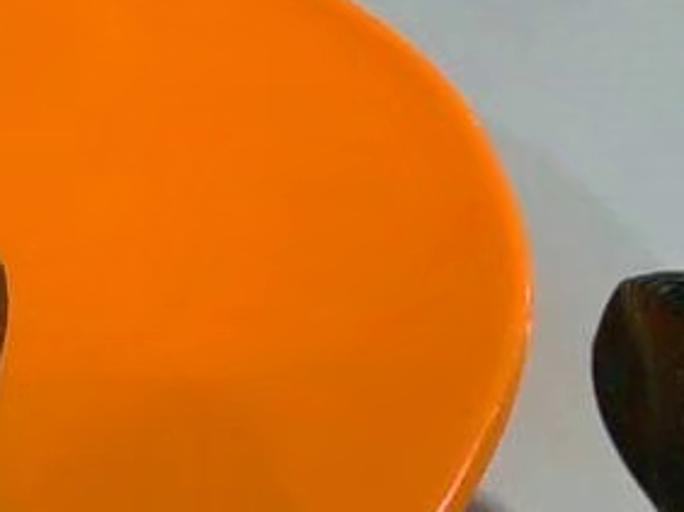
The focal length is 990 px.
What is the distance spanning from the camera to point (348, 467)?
96mm

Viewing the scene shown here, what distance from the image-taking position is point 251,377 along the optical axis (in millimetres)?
106

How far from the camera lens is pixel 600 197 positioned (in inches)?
6.46

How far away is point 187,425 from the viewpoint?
0.10 m

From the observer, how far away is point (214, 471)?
0.321 feet

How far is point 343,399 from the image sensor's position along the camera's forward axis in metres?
0.10

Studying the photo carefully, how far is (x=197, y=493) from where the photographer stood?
0.314 ft

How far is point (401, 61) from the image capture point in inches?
5.49
